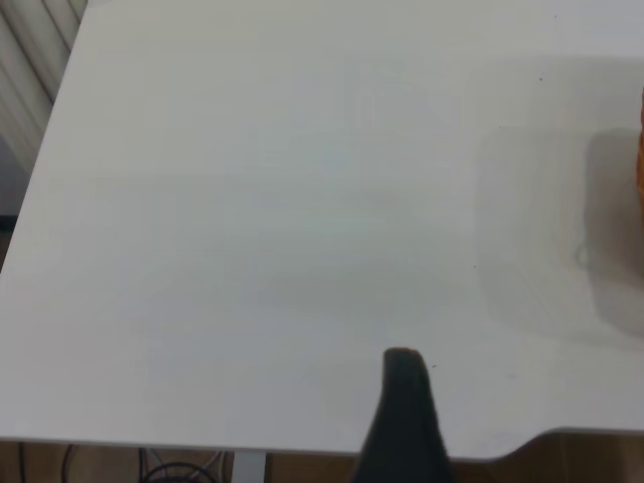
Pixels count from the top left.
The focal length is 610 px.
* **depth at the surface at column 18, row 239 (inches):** 20.8
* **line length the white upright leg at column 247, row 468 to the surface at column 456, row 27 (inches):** 30.3
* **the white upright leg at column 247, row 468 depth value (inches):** 41.0
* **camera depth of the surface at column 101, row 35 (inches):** 25.1
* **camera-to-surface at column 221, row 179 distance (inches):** 21.9
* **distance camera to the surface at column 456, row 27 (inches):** 25.3
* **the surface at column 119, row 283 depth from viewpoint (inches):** 20.0
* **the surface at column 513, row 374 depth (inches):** 18.6
